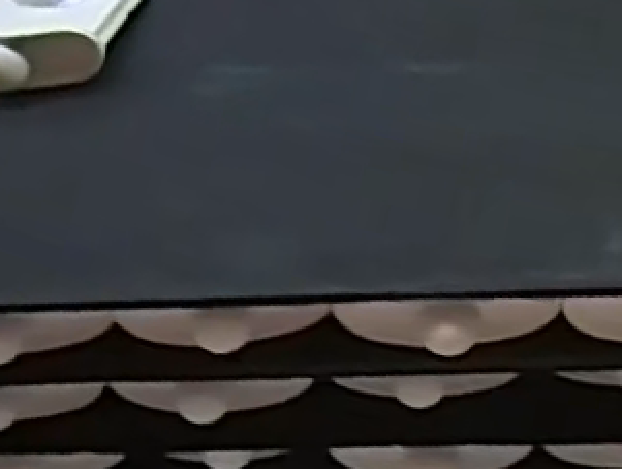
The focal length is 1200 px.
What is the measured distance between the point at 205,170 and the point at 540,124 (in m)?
0.10

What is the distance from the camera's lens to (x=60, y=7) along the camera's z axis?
413 mm

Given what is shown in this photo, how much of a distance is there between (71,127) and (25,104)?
2.0 centimetres

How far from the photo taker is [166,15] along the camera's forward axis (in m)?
0.42

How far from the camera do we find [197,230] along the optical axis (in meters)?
0.32

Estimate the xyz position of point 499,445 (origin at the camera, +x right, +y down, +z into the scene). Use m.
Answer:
(0.054, 0.060, 0.339)

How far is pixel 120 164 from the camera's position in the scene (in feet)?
1.18

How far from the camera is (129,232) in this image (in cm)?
32.9

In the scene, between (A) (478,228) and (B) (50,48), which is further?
(B) (50,48)

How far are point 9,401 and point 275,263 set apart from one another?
8.9 centimetres

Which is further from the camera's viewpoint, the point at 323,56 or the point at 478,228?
the point at 323,56

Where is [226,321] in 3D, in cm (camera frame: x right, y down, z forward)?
(-2.2, 2.3, 31.5)

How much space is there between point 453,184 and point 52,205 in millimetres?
117

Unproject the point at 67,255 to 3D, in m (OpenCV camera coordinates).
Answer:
(-0.065, 0.005, 0.326)

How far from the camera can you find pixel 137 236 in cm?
32.6

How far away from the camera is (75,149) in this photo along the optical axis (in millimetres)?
372

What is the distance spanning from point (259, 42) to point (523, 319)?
0.15m

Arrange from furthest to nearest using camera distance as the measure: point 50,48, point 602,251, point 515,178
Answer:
point 50,48
point 515,178
point 602,251

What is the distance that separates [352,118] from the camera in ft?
1.18

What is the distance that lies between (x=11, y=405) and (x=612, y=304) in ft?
0.55

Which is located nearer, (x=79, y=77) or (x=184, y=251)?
(x=184, y=251)

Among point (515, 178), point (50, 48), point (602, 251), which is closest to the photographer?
point (602, 251)

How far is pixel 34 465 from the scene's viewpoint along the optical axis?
36.0cm
